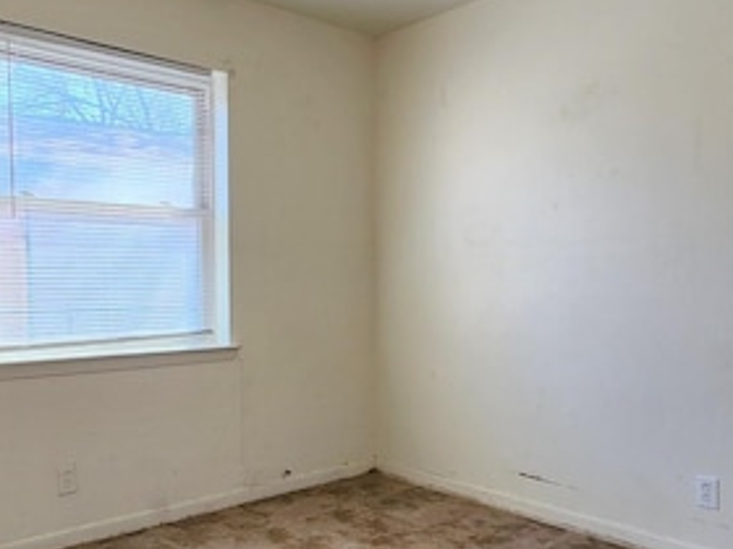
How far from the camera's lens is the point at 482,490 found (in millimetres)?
3380

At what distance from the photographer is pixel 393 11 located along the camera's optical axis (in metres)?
3.60

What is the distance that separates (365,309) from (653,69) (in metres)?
1.84

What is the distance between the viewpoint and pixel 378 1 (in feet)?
11.3

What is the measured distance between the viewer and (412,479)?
3709mm

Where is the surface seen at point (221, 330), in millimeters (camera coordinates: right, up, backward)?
(-712, -284, -3291)

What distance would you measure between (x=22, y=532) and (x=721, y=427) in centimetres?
271

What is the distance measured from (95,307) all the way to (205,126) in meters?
1.00

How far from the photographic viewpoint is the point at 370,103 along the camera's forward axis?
3.94m

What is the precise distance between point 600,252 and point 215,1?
207 cm

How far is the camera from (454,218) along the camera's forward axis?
3.55 meters

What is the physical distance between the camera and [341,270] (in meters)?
3.77

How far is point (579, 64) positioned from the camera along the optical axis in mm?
3066

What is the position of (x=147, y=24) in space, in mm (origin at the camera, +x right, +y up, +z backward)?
(-954, 1063, -3018)

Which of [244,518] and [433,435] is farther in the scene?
[433,435]

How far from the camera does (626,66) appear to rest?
2.92 metres

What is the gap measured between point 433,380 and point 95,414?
170cm

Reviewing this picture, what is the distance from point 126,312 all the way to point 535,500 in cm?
204

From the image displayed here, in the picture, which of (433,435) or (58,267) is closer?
(58,267)

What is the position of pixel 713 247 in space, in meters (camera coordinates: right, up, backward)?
(1.28, 0.09, -2.67)

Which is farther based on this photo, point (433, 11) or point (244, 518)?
point (433, 11)
